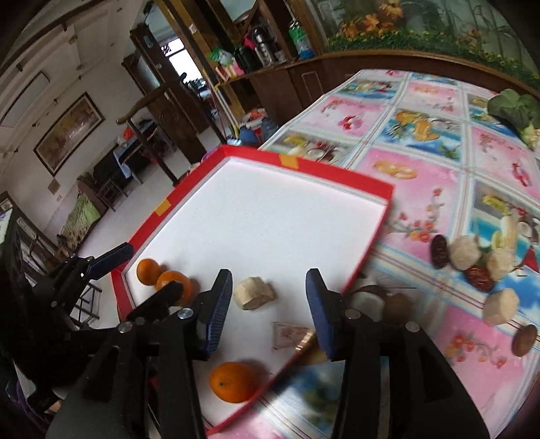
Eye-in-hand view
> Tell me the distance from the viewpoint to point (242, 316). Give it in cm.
Roughly 16.0 cm.
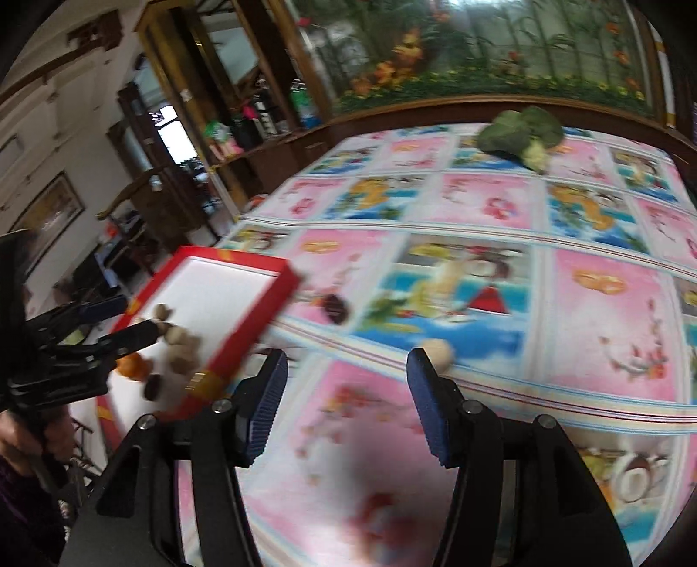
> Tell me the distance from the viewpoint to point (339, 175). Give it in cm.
Roughly 46.1 cm.
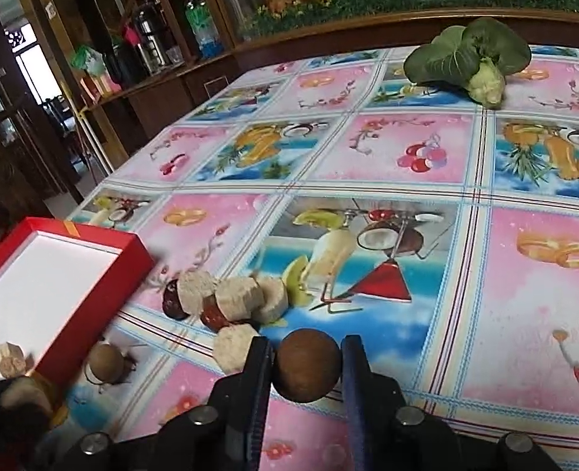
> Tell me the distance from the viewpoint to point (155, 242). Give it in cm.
Roughly 30.0 cm.
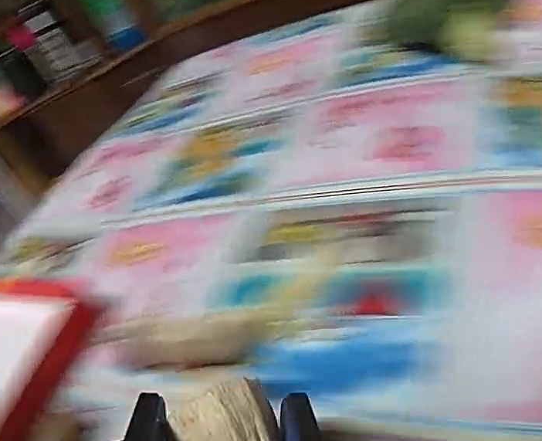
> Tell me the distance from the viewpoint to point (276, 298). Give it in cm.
Roughly 24.2 cm.
